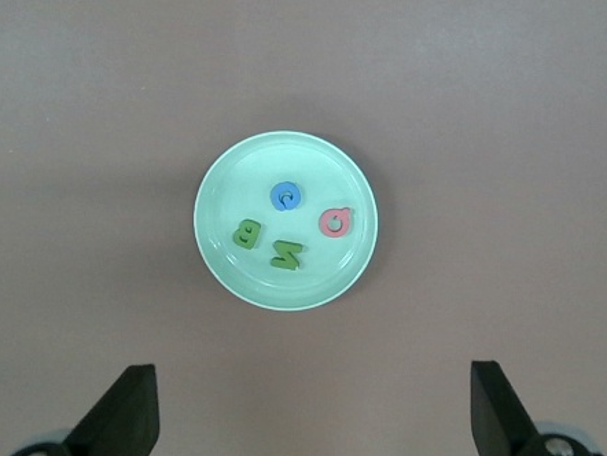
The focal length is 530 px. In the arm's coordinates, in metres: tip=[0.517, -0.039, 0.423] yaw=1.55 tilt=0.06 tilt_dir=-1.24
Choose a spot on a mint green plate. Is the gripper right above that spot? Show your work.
Mint green plate: pixel (293, 258)
Where the gripper would land: (356, 181)
Gap right in the image ≈ -0.073 m
Gap up in the image ≈ -0.089 m
Image right, in the arm's axes = (cos(yaw), sin(yaw)) = (cos(1.55), sin(1.55)) = (0.021, 1.000)
Image up, in the arm's axes = (-sin(yaw), cos(yaw)) = (-1.000, 0.021)
Move = gap right × image right + gap up × image up = -0.073 × (0.021, 1.000) + (-0.089) × (-1.000, 0.021) = (0.087, -0.075) m
Goal = tip + move = (0.517, -0.039) + (0.087, -0.075) = (0.604, -0.114) m
Length of the move = √(0.087² + (-0.075)²) = 0.115 m
Lined up (within 0.02 m)? 0.115 ≥ 0.02, so no
